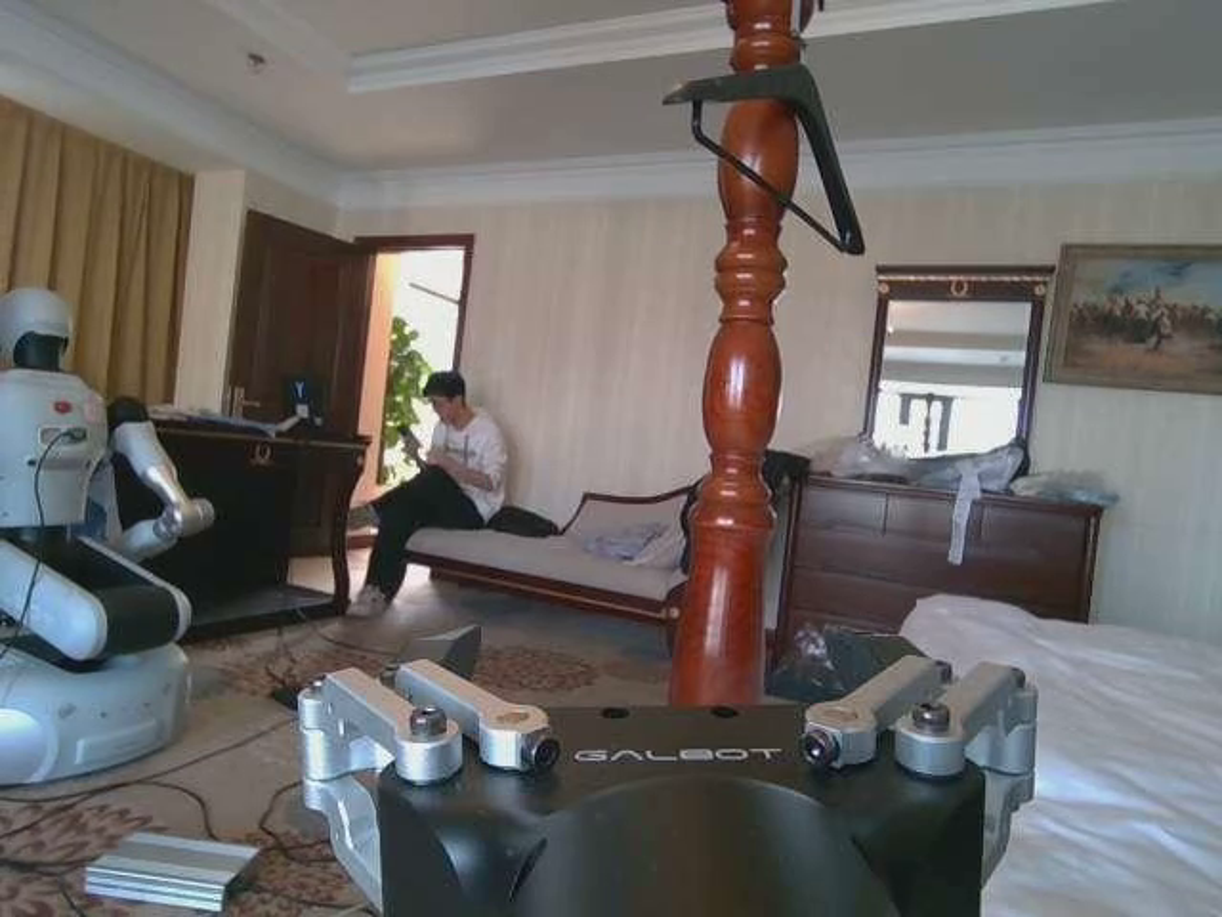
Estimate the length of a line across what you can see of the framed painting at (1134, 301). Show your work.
Physical size ≈ 60.0 cm
Edges: (1133, 387), (1135, 248)
Size in the image = √((1135 - 1133)² + (387 - 248)²) = 139 px
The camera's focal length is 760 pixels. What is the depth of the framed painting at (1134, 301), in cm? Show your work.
Depth = focal length · physical size / size in the image = 760 · 60.0 / 139 = 328.1 cm
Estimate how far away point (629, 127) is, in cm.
372.7
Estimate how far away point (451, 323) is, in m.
5.014
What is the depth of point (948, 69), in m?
2.917
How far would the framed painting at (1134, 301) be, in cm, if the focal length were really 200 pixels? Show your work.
Depth = focal length · physical size / size in the image = 200 · 60.0 / 139 = 86.3 cm
